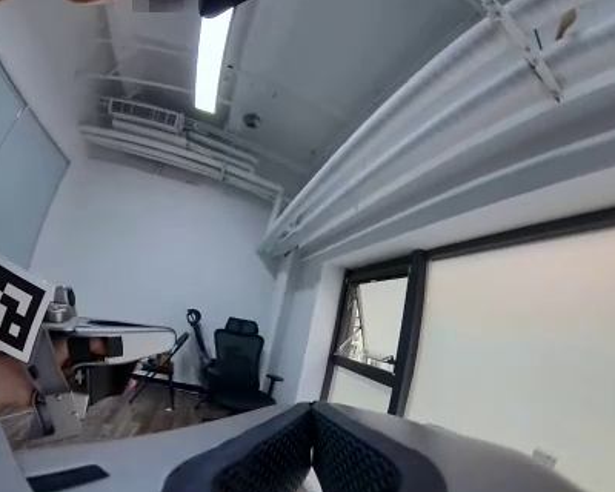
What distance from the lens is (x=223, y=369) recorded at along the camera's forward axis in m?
1.89

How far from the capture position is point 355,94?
2.08 metres

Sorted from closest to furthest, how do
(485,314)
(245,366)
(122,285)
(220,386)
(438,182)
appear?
1. (485,314)
2. (438,182)
3. (220,386)
4. (245,366)
5. (122,285)

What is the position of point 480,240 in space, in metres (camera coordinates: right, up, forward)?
(0.959, 0.063, 1.133)

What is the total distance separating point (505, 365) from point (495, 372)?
0.202 ft

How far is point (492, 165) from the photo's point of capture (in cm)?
91.3

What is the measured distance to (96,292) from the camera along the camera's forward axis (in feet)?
7.31

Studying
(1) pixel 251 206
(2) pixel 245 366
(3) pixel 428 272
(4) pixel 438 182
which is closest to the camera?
(4) pixel 438 182

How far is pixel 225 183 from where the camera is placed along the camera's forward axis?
10.511ft

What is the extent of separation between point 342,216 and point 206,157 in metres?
1.92

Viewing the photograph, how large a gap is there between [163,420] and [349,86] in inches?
137.32

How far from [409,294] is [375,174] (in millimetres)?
790

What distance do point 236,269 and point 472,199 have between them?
2674 mm

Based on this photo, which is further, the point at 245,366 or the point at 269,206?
the point at 269,206

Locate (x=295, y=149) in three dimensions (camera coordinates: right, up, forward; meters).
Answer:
(-0.150, 1.259, 3.020)

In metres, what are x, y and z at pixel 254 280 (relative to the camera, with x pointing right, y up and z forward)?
(-0.705, -0.447, 3.016)

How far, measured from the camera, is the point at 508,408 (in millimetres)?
694

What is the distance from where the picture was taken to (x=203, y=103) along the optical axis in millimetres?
1898

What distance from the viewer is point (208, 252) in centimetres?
287.8

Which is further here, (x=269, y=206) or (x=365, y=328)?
(x=269, y=206)

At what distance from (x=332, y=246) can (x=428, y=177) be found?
1171 mm

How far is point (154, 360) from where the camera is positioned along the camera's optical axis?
196.1 cm

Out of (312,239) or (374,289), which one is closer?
(374,289)
